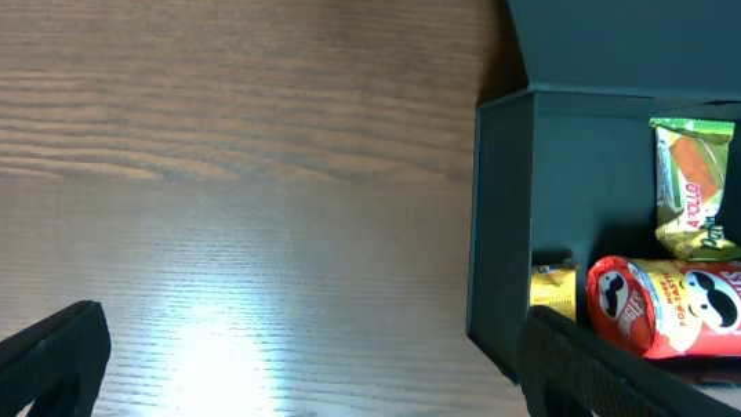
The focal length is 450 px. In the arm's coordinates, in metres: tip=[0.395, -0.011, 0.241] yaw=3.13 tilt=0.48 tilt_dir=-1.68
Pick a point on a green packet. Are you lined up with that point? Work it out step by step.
Green packet: pixel (690, 140)
Spot straight below the gripper: (291, 221)
Gap right in the image ~ 0.301 m
Gap up in the image ~ 0.064 m
Image right, in the arm's axes = (cos(yaw), sin(yaw)) = (cos(3.13), sin(3.13)) = (-1.000, 0.012)
Image up, in the arm's axes = (-sin(yaw), cos(yaw)) = (-0.012, -1.000)
Move = gap right * image right + gap up * image up = 0.301 * (-1.000, 0.012) + 0.064 * (-0.012, -1.000) = (-0.302, -0.060) m
Target = tip + move = (0.395, -0.011) + (-0.302, -0.060) = (0.093, -0.071) m
Length of the move = sqrt((-0.302)**2 + (-0.060)**2) = 0.308 m
Lined up (within 0.02 m)? 0.308 >= 0.02, so no
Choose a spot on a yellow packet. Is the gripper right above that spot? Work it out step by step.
Yellow packet: pixel (552, 278)
Spot straight below the gripper: (291, 221)
Gap right in the image ~ 0.190 m
Gap up in the image ~ -0.038 m
Image right, in the arm's axes = (cos(yaw), sin(yaw)) = (cos(3.13), sin(3.13)) = (-1.000, 0.012)
Image up, in the arm's axes = (-sin(yaw), cos(yaw)) = (-0.012, -1.000)
Move = gap right * image right + gap up * image up = 0.190 * (-1.000, 0.012) + (-0.038) * (-0.012, -1.000) = (-0.190, 0.040) m
Target = tip + move = (0.395, -0.011) + (-0.190, 0.040) = (0.205, 0.029) m
Length of the move = sqrt((-0.190)**2 + 0.040**2) = 0.194 m
Lined up (within 0.02 m)? 0.194 >= 0.02, so no
